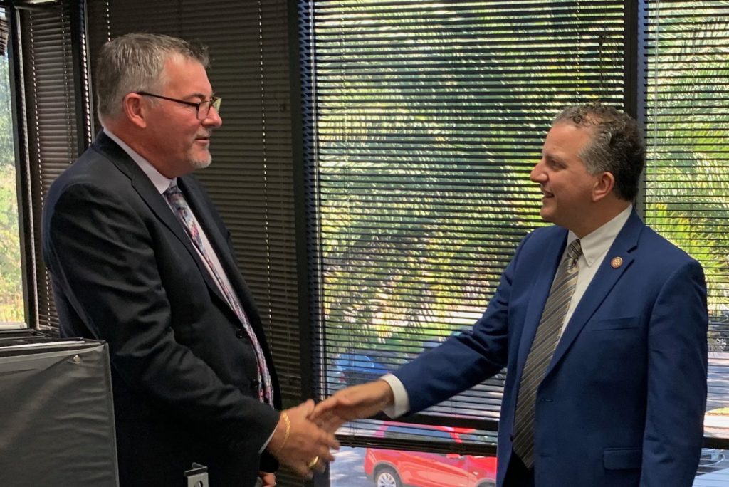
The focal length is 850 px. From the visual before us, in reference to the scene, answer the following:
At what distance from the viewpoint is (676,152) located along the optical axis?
2945 millimetres

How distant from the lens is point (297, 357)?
3561 millimetres

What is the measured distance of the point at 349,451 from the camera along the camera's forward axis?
3586 mm

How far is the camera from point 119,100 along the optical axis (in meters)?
2.18

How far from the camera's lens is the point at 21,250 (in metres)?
4.20

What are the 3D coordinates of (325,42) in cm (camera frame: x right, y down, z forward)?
(-16, -81, 341)

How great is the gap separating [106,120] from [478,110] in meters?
1.50

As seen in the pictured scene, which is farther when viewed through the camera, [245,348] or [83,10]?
[83,10]

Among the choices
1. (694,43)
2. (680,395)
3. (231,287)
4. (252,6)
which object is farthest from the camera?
(252,6)

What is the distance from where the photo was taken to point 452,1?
319cm

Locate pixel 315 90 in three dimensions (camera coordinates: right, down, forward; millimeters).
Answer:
(-202, -623, 3449)

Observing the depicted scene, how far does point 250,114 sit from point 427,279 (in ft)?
3.35

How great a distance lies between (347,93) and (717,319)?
163 cm

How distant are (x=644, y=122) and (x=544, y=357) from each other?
123 centimetres

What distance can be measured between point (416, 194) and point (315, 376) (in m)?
0.88

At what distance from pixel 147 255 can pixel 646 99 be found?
1868 mm

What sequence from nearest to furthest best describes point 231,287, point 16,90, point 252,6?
point 231,287
point 252,6
point 16,90

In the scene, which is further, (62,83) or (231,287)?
(62,83)

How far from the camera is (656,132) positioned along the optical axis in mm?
2967

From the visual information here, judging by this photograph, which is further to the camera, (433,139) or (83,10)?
(83,10)

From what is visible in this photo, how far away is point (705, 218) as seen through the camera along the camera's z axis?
9.60 ft

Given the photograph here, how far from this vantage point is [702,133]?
291 cm

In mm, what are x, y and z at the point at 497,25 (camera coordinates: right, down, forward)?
(492, -809, 3135)
